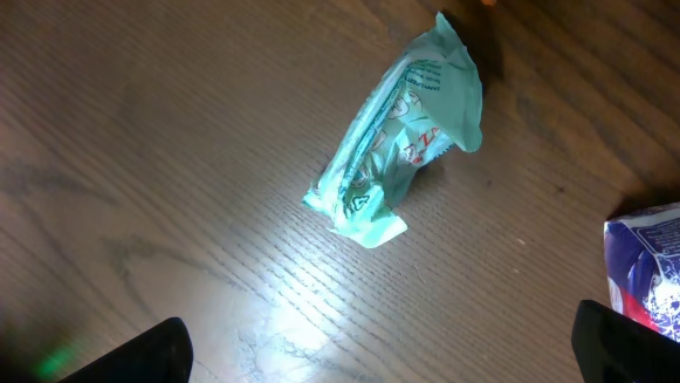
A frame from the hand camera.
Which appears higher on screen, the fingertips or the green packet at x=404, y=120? the green packet at x=404, y=120
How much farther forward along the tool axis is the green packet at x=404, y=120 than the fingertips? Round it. 11 cm
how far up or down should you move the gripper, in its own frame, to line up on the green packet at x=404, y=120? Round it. up: 3 cm
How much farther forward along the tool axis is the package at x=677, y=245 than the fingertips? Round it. 7 cm
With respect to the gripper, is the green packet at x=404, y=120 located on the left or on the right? right
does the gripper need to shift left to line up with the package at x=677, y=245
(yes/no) no
